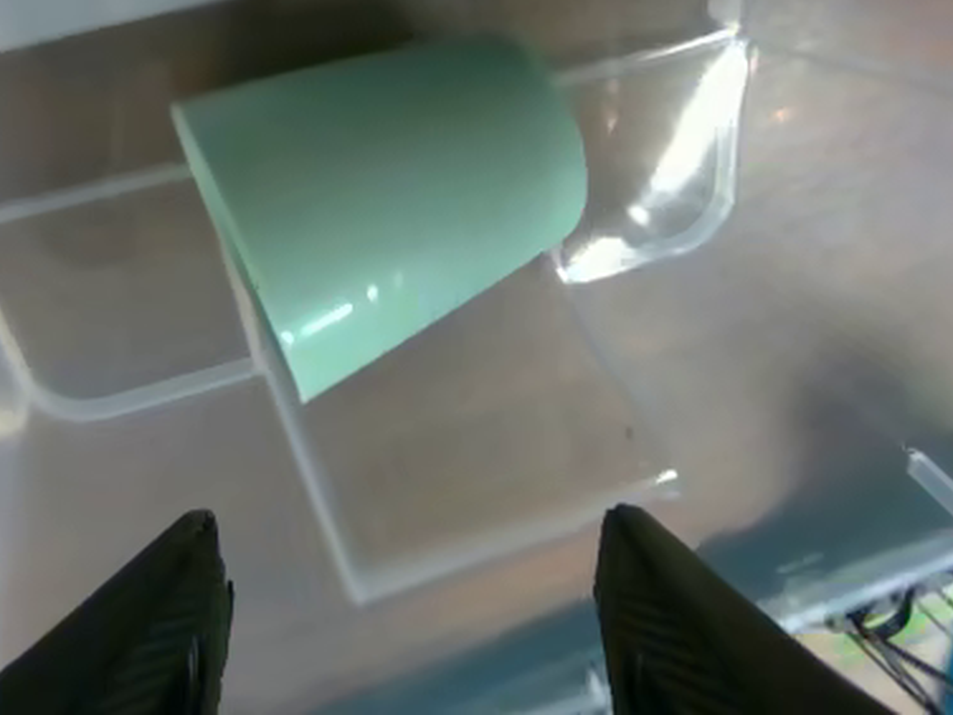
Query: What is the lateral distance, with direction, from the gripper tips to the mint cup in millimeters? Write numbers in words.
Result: left by seven millimetres
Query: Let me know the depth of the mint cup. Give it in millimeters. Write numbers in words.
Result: one hundred eighty-seven millimetres
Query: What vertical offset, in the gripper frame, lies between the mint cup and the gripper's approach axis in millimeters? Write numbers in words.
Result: up by nine millimetres
